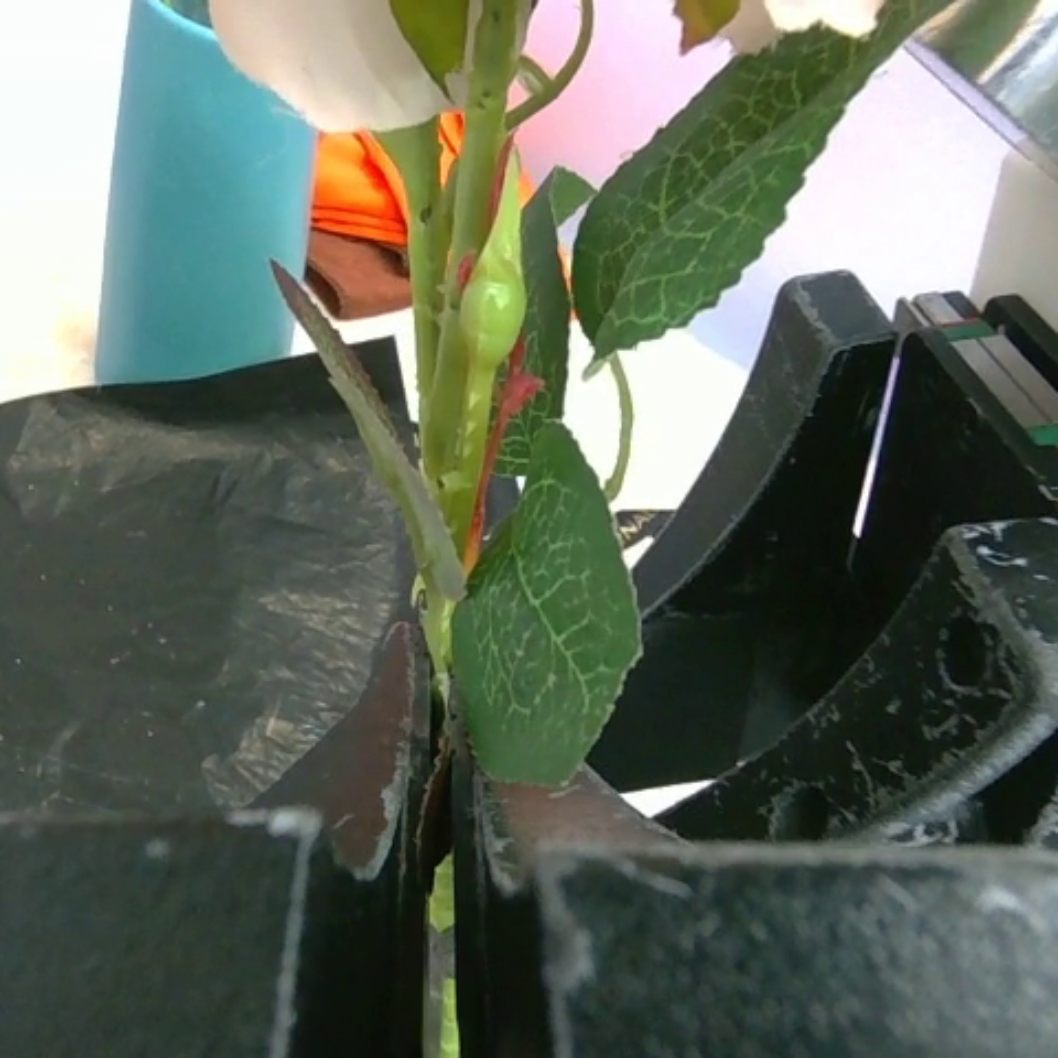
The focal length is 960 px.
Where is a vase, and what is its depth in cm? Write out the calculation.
Pixel: (212, 153)
Edge pixels: (112, 189), (309, 210)
Size in pixels = sqrt((309 - 112)^2 + (210 - 189)^2) = 198 px
Actual size ≈ 8.2 cm
Distance from the camera = focal length * actual size / size in pixels = 960 * 8.2 / 198 = 39.8 cm
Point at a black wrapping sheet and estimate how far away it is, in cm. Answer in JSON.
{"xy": [29, 607], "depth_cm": 41.5}
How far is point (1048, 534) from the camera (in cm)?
10.1
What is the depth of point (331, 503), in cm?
47.4
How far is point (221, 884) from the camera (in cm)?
3.3
